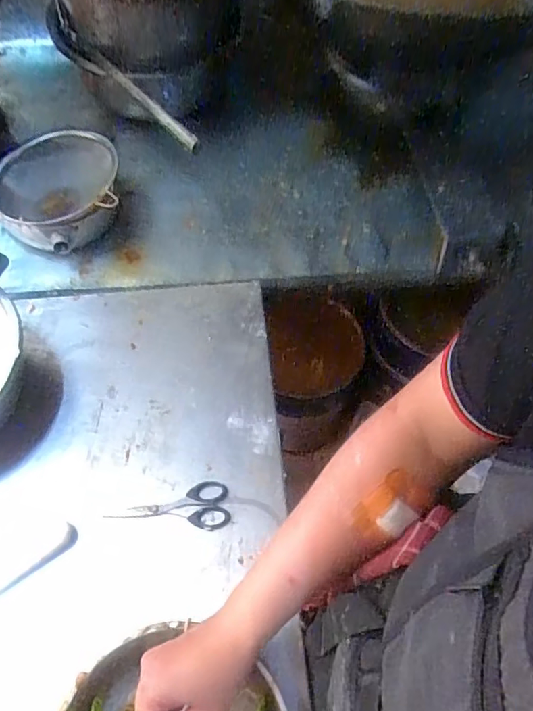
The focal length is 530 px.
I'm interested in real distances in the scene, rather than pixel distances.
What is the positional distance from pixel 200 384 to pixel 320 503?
0.354 meters

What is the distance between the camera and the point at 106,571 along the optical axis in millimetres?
599

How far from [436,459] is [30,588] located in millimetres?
477

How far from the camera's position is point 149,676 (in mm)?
411

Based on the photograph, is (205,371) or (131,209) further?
(131,209)

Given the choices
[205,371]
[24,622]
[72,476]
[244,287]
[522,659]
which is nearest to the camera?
[522,659]

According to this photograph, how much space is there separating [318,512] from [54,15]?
3.381ft

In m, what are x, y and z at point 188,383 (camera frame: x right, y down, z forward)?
(-0.110, 0.041, 0.747)

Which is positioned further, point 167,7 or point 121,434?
point 167,7

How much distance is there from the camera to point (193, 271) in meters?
0.861

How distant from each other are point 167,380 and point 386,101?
514 millimetres

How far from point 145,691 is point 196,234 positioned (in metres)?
0.702

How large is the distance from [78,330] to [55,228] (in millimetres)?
158

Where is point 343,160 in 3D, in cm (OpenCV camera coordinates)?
(12.8, -32.6, 94.1)

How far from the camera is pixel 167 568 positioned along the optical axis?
1.957 ft

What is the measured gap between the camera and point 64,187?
0.942 m

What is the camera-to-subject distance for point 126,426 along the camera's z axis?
705 millimetres

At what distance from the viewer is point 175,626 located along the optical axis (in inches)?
19.70

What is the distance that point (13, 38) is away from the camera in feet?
4.244

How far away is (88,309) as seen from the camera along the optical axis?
0.823 metres

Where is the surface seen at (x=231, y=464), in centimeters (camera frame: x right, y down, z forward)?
(-4.6, 14.2, 67.6)

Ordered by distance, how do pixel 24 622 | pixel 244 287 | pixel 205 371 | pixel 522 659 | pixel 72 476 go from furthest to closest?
pixel 244 287
pixel 205 371
pixel 72 476
pixel 24 622
pixel 522 659
